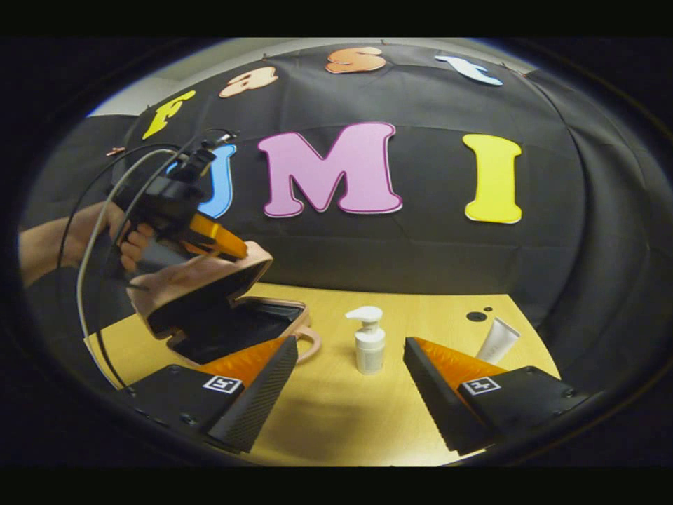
Of the wooden table @ 332,414 and the surface at 455,287, is the latter farther from the camera? Yes or no?
Yes
Which has the larger depth value, the white pump bottle @ 369,344 or the surface at 262,189?
The surface at 262,189
Depth difference? the surface at 238,218 vs. the white tube @ 498,340. A rough figure will do.
41 centimeters
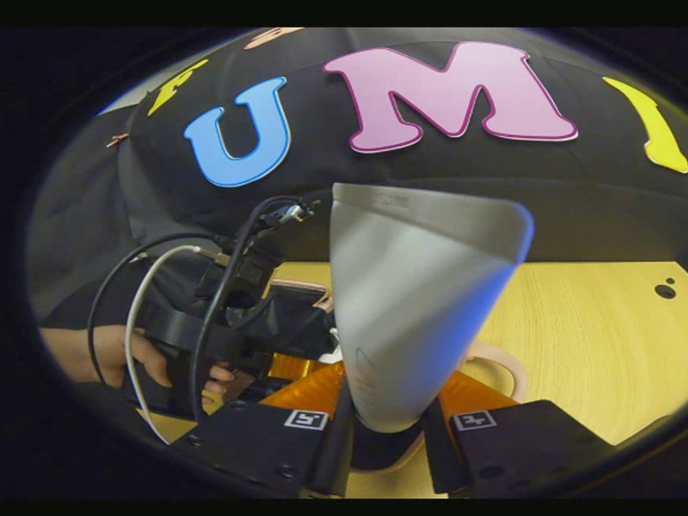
Of the grey tube @ 416,309 and the surface at 592,295, is the latter farther from the camera? Yes or no?
Yes
Which has the larger depth value, the surface at 405,366 or the surface at 548,317?
The surface at 548,317
Depth difference? the surface at 256,173 vs. the surface at 423,346. A rough figure will do.
42 centimeters
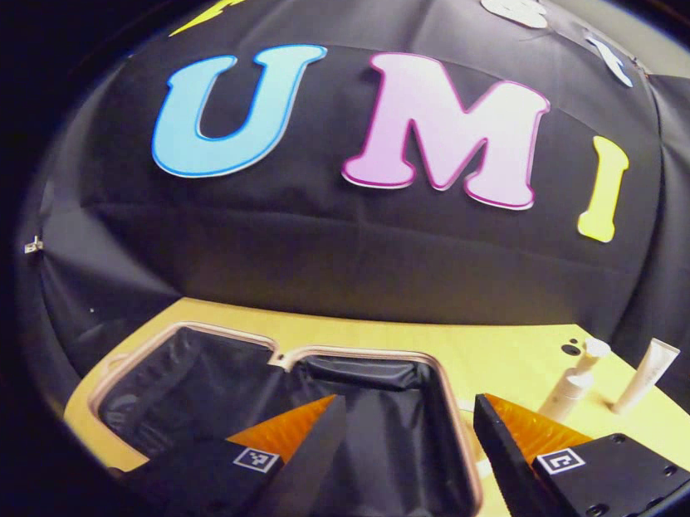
Of the surface at 330,227 and the open suitcase @ 379,440, is the latter farther from the camera? Yes or no?
No
Which has the larger depth value, the surface at 570,324 or the surface at 272,438?
The surface at 570,324
